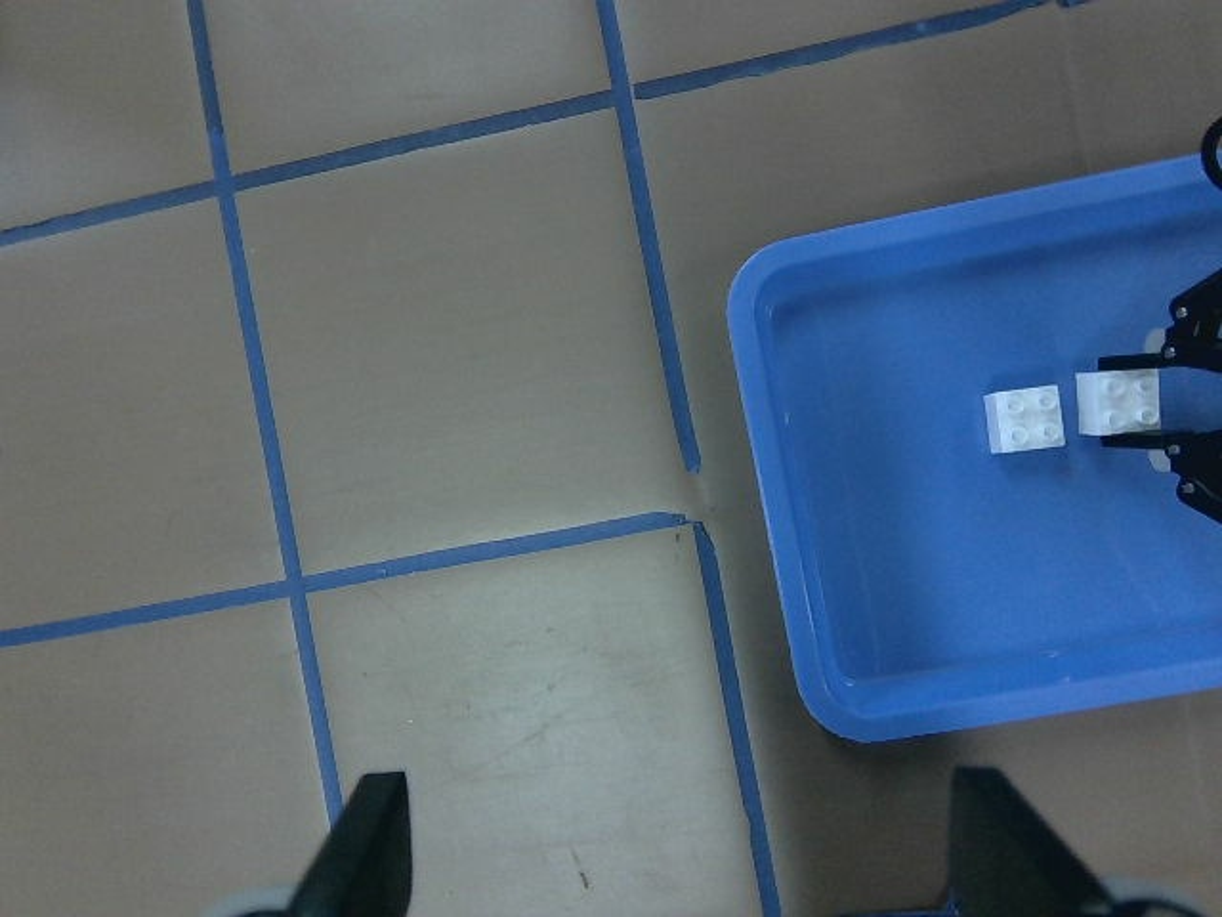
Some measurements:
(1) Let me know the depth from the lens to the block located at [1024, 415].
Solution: 46.2 centimeters
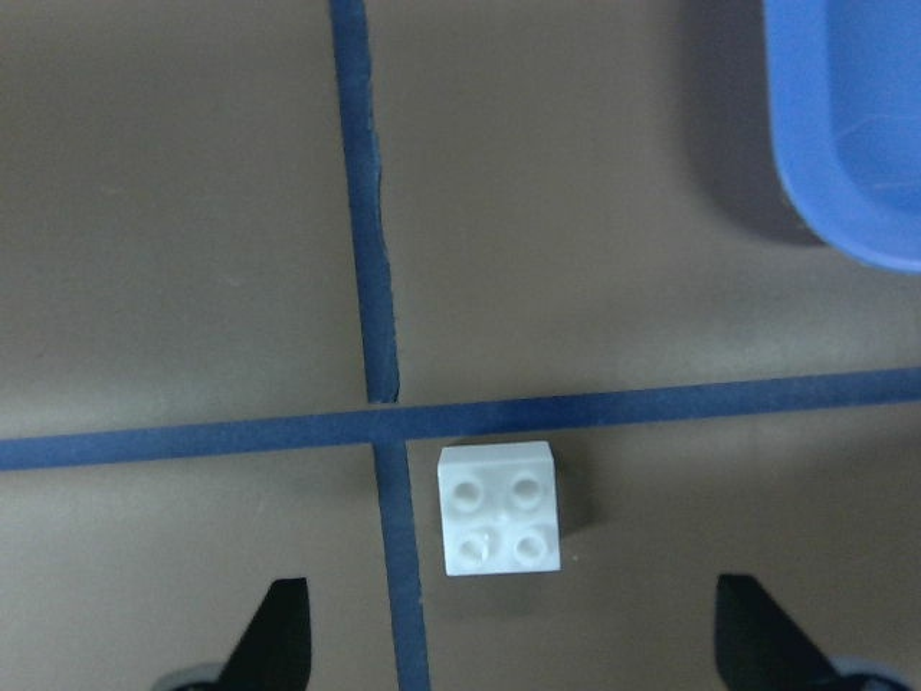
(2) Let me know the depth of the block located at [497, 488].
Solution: 18.3 centimeters
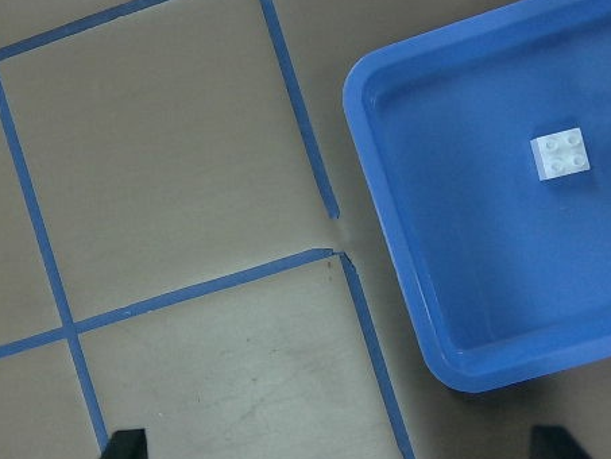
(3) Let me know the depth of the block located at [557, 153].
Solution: 46.6 centimeters
